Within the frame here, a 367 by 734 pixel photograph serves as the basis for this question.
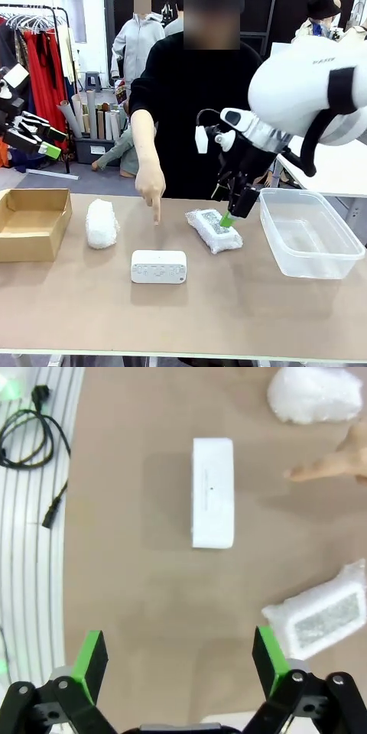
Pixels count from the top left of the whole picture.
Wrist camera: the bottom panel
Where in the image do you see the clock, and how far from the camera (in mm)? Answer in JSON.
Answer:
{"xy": [213, 493], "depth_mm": 313}

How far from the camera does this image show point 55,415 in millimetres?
489

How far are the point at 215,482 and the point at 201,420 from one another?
133 millimetres

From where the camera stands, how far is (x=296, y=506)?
39.2 cm

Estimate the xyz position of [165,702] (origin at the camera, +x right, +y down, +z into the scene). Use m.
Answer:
(-0.026, 0.233, 0.385)

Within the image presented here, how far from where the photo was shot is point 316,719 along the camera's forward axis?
0.288 ft

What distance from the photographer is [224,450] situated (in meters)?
0.316

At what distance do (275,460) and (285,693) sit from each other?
0.371 m

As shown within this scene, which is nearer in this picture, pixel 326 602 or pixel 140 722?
pixel 326 602

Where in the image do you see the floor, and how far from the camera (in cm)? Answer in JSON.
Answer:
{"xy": [30, 435], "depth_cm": 49.0}

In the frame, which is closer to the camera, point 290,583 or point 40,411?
point 290,583

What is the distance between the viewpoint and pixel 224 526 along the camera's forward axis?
0.317 metres

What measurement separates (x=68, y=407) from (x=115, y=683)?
1.733 ft

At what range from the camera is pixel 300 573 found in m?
0.394

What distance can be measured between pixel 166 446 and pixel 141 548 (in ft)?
0.494

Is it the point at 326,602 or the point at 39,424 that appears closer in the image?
the point at 326,602

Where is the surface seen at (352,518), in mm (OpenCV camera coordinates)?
(279, -54, 399)

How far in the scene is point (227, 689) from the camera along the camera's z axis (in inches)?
15.38

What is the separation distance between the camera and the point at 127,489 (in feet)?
1.241
